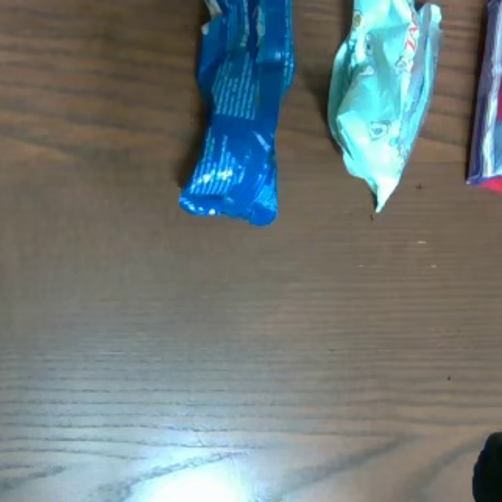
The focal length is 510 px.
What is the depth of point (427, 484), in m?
0.34
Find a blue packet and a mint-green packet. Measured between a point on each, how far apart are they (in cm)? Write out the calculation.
Blue packet: pixel (247, 47), depth ≈ 27.6 cm
Mint-green packet: pixel (388, 52), depth ≈ 27.8 cm
Offset in the image plane ≈ 7.8 cm
Depth offset = 27.8 - 27.6 = 0.2 cm
Straight-line distance = sqrt(offset in the image plane^2 + depth offset^2) = sqrt(7.8^2 + 0.2^2) = 7.8 cm
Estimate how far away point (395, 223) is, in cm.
32.3
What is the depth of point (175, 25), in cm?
29.6
